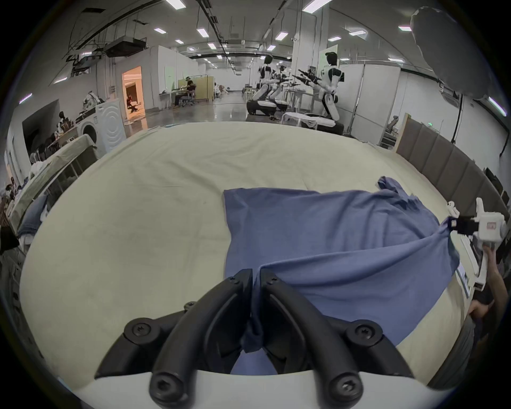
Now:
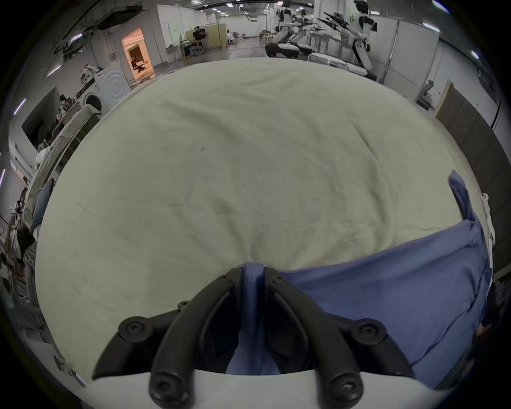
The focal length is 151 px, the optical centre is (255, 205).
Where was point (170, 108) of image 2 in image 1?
[176, 167]
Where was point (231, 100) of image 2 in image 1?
[222, 167]
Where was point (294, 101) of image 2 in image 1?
[265, 169]
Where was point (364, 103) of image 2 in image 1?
[318, 162]
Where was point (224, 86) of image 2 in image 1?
[216, 154]
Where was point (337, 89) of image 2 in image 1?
[298, 153]
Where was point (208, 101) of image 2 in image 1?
[206, 166]
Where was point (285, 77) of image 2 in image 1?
[260, 146]
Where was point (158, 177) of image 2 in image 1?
[178, 217]
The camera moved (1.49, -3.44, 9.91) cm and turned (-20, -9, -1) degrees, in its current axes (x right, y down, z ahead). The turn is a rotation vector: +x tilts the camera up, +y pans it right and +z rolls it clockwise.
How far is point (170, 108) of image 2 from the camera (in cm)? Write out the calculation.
Same point in image 1: (176, 167)
Lens distortion: too large to triangulate
Estimated depth ≈ 22.1 cm
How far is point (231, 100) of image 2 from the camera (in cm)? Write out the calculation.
Same point in image 1: (222, 167)
Lens distortion: too large to triangulate
Estimated depth ≈ 21.2 cm
